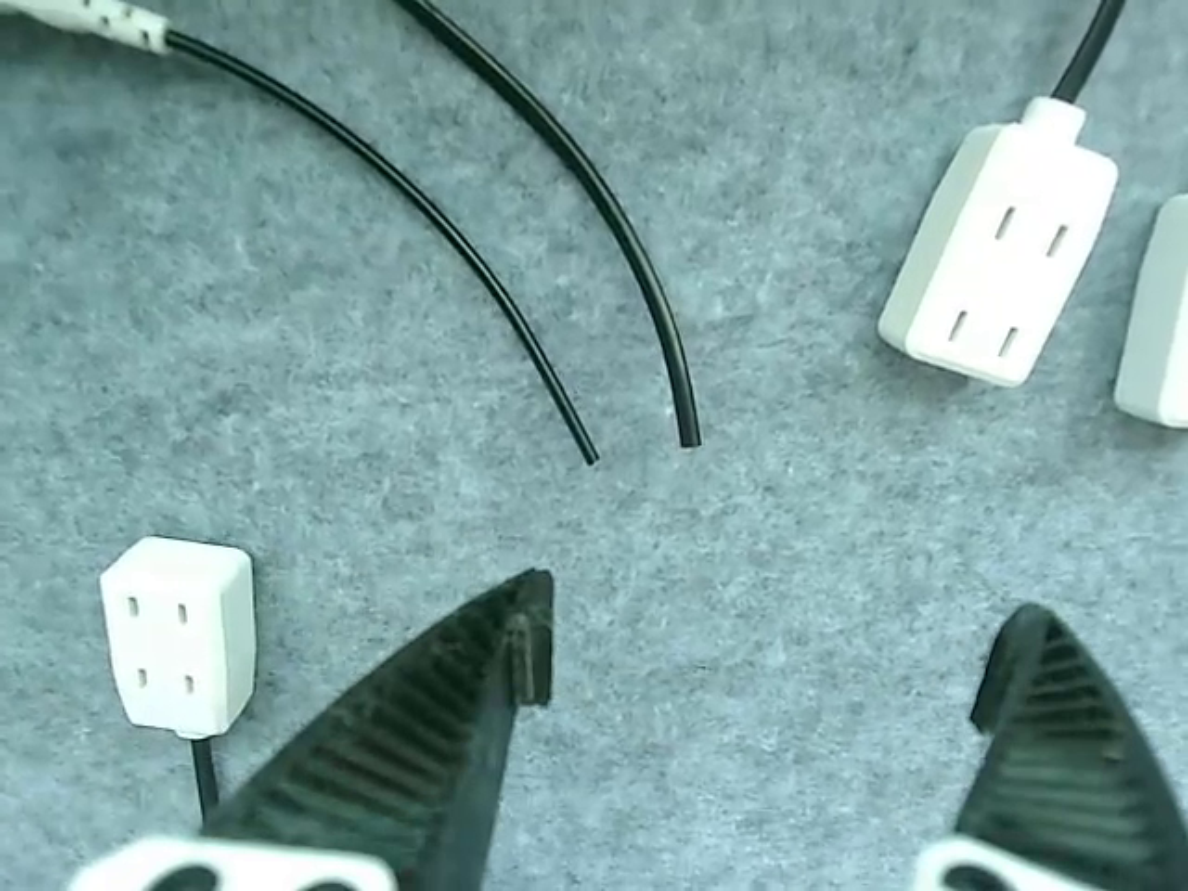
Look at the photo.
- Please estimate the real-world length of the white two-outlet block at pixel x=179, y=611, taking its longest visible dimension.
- approximately 5.0 cm
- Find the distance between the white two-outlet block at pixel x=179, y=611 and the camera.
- approximately 20.6 cm
